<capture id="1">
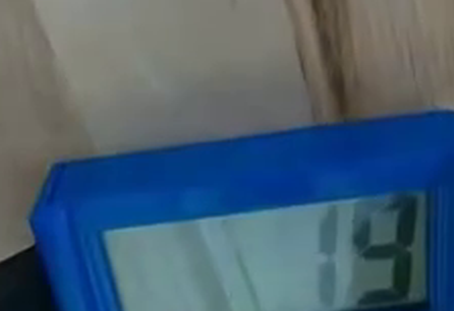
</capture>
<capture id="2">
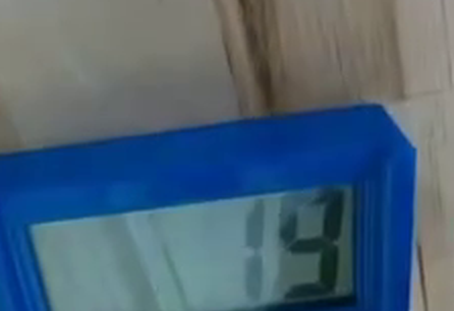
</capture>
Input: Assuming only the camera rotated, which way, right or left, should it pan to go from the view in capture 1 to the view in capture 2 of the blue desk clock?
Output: right
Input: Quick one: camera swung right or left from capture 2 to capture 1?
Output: left
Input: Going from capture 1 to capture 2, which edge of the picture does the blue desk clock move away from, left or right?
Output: right
